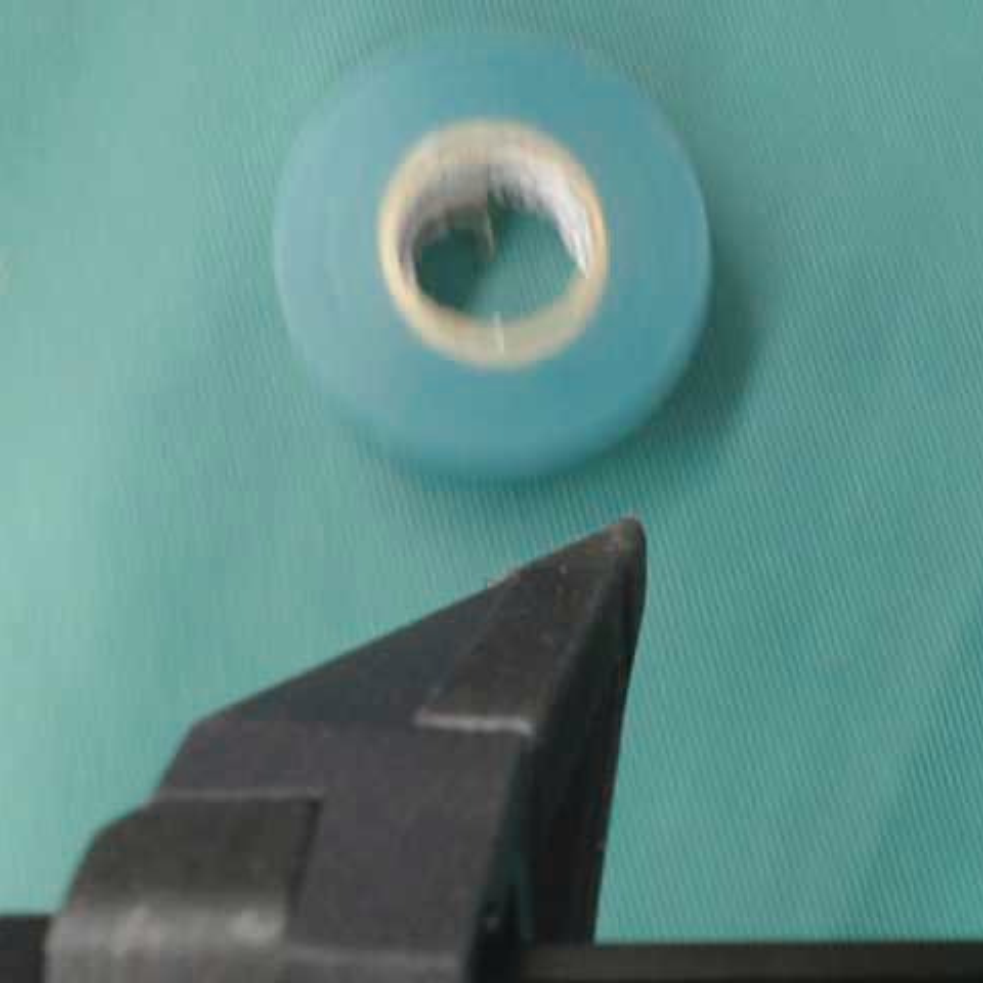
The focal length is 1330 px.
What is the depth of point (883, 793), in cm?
22.6
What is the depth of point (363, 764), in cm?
8.3
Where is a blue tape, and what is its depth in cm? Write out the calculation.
Position in the image: (467, 418)
Endpoints: (457, 45), (528, 471)
Size in the image = sqrt((528 - 457)^2 + (471 - 45)^2) = 432 px
Physical size: about 7.4 cm
Distance = focal length * physical size / size in the image = 1330 * 7.4 / 432 = 22.8 cm
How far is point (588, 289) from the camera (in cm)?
22.0
